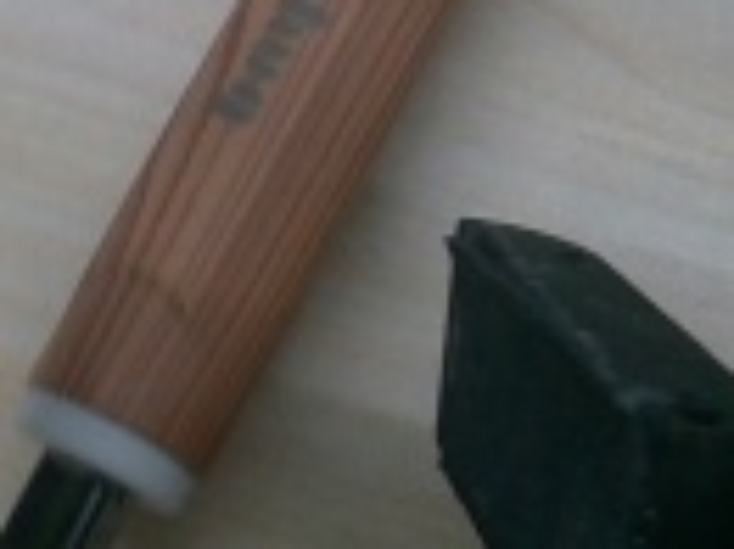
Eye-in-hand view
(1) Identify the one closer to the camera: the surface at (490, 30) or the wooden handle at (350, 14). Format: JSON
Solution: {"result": "wooden handle at (350, 14)"}
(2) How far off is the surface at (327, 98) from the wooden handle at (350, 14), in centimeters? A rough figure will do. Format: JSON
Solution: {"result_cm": 1}
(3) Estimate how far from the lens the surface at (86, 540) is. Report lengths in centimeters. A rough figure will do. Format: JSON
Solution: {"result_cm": 11}
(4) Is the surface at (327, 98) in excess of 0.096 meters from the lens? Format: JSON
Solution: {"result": true}
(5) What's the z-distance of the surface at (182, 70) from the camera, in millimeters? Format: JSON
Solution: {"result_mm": 142}
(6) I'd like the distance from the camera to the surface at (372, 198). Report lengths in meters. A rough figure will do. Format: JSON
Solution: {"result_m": 0.14}
